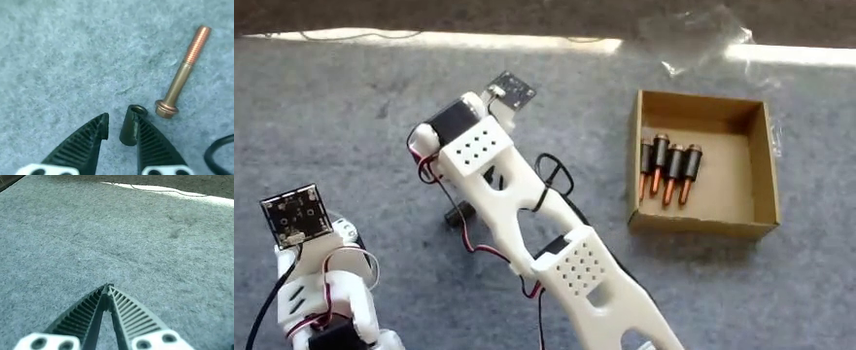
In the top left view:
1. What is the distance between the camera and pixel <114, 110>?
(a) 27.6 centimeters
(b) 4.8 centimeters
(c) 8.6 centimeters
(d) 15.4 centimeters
(d)
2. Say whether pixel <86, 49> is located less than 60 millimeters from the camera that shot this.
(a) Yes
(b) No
(b)
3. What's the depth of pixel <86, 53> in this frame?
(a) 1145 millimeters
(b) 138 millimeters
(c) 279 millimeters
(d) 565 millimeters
(b)
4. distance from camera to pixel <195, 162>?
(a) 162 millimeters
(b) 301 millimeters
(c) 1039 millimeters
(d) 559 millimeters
(a)
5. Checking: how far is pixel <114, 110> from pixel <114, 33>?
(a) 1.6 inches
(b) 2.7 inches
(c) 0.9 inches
(b)
